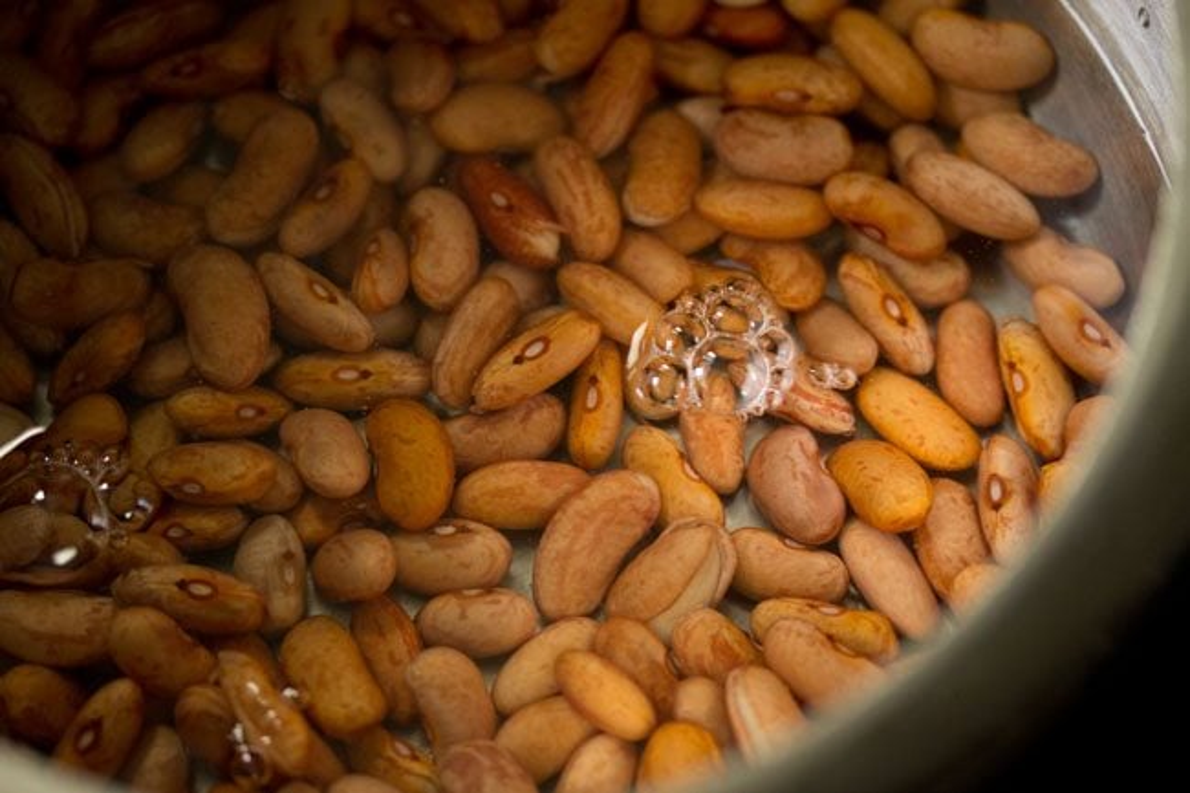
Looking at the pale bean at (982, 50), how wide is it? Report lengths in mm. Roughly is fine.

The real width of the pale bean at (982, 50) is roughly 7 millimetres.

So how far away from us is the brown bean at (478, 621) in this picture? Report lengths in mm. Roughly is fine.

The camera sees the brown bean at (478, 621) at a depth of 204 millimetres.

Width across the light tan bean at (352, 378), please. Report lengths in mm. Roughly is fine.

The real width of the light tan bean at (352, 378) is roughly 6 millimetres.

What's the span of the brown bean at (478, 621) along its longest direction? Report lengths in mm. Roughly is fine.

Physically, the brown bean at (478, 621) is about 11 millimetres in length.

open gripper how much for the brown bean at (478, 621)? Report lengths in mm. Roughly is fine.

Side to side, the width of the brown bean at (478, 621) is about 6 millimetres.

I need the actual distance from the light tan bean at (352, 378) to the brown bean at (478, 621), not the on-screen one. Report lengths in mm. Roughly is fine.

The distance separating the light tan bean at (352, 378) and the brown bean at (478, 621) is roughly 29 millimetres.

